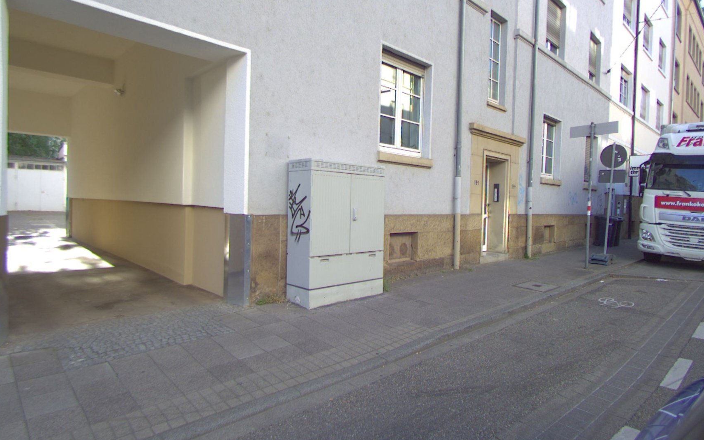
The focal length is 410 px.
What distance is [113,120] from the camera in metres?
8.84

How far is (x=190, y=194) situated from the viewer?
6.21 m

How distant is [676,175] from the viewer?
418 inches

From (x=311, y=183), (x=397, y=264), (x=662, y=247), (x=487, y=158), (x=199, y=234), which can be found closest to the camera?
(x=311, y=183)

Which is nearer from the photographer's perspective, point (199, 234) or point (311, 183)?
point (311, 183)

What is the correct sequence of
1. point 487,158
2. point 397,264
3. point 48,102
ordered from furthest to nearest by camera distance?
point 48,102, point 487,158, point 397,264

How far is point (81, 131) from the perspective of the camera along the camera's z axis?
437 inches

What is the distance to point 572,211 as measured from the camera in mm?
13147

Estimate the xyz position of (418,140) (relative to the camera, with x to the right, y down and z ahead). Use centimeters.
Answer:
(129, -147, 782)

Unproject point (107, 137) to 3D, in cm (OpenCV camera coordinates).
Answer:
(-558, -181, 918)

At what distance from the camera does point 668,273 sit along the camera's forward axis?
902cm

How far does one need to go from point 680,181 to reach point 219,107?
11420 mm

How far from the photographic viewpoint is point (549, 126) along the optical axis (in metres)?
12.7

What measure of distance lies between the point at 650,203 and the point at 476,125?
588 centimetres

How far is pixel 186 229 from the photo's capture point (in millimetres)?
6299

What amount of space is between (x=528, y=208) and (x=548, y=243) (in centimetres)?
191

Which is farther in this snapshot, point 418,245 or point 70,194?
point 70,194

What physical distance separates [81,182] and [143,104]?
5418 millimetres

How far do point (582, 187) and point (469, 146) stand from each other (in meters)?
7.33

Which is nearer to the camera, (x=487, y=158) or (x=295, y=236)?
(x=295, y=236)

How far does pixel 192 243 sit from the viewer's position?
633 centimetres

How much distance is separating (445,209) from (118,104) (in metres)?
7.19

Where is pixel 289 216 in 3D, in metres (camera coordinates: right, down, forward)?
(-0.83, -0.05, 5.45)
